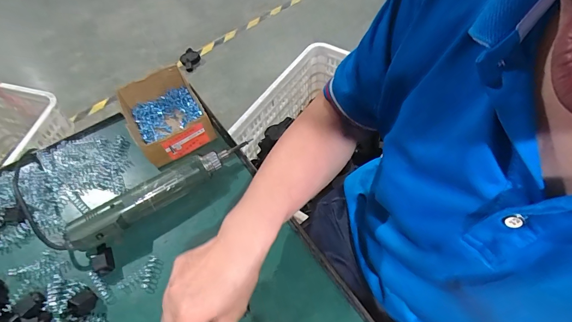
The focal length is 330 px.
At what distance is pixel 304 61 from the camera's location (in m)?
1.235

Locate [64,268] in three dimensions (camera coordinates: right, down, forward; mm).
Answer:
(-276, 135, 417)

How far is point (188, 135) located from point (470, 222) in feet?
1.209

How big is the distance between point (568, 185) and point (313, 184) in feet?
0.752

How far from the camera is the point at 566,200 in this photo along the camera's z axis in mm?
178

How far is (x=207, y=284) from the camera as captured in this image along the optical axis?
310mm

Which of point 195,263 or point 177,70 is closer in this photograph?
point 195,263

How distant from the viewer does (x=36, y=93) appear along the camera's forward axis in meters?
1.027

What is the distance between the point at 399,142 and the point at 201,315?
23.6cm

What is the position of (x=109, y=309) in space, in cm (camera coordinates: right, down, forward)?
(-20.6, 17.3, 38.9)

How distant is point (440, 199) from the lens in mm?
265

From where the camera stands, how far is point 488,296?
26.0 centimetres

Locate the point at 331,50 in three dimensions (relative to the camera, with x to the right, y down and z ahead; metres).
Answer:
(0.176, -0.427, 1.290)

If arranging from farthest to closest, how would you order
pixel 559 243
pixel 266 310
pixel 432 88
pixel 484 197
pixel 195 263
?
1. pixel 266 310
2. pixel 195 263
3. pixel 432 88
4. pixel 484 197
5. pixel 559 243

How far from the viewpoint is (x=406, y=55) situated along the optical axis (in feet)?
0.910

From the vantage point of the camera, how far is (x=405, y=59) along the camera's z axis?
0.279m

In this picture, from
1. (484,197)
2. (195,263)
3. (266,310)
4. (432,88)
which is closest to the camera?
(484,197)

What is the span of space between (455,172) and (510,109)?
65 mm

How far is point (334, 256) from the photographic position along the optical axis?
1.636 feet

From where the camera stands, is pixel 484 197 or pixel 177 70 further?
pixel 177 70

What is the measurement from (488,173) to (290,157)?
20.1 cm

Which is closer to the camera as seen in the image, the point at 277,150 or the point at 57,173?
the point at 277,150

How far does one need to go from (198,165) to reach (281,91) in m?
0.780
